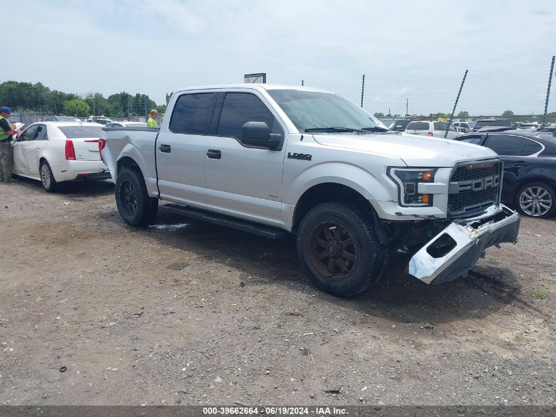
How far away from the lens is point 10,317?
4.17 m

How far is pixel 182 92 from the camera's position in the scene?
643 centimetres

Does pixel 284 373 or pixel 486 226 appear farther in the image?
pixel 486 226

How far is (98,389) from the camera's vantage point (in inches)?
122

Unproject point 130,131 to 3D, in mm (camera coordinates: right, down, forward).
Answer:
(-2175, -1134, 7021)

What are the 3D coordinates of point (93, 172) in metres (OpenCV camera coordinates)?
(-3.88, -0.76, 10.06)

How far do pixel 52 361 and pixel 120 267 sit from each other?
2.10 meters

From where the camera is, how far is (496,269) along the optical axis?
212 inches

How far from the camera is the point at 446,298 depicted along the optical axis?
4.64 metres

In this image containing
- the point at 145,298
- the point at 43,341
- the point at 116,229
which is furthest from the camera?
the point at 116,229

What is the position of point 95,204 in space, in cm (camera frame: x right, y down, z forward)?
(-356, -8, 929)

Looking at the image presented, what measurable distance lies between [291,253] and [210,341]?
2401 mm

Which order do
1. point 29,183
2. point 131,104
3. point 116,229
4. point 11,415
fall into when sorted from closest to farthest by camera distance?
point 11,415, point 116,229, point 29,183, point 131,104

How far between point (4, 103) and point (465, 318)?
82.4 m

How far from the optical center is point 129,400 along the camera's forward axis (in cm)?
298

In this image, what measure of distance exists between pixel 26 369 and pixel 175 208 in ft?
10.8

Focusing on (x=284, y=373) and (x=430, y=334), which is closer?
(x=284, y=373)

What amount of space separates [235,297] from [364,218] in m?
1.43

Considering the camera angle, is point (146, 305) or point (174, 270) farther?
point (174, 270)

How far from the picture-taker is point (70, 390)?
309 centimetres

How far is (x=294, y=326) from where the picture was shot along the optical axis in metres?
3.95

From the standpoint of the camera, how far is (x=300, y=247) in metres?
4.75

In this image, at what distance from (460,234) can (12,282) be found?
4483 mm
